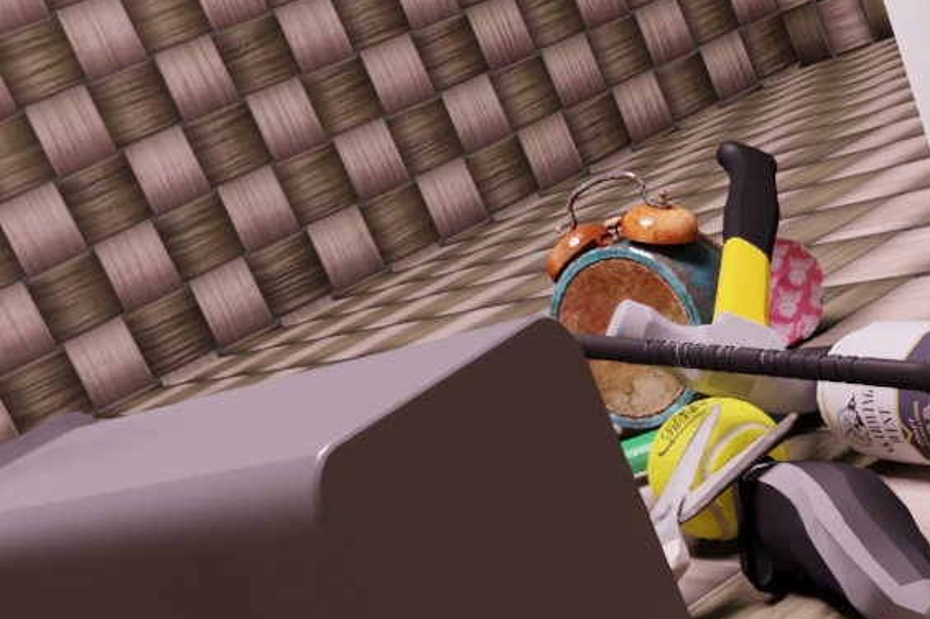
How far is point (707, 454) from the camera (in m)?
0.666
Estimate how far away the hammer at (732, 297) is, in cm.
84.0
